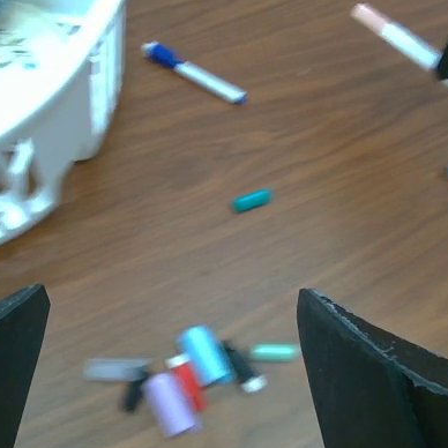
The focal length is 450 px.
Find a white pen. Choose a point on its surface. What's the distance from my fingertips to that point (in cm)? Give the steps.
Where the fingertips would meet: pixel (170, 298), depth ≈ 14.8 cm
White pen: pixel (163, 56), depth ≈ 43.2 cm
Forward = object depth - fingertip depth = 43.2 - 14.8 = 28.4 cm
Right of the fingertips ≈ -2.3 cm
Down from the fingertips ≈ -18.6 cm
Distance = √(forward² + right² + down²) = √(28.4² + (-2.3)² + (-18.6)²) = 34.0 cm
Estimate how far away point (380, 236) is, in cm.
38.5
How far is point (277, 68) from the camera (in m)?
0.452
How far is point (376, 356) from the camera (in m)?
0.089
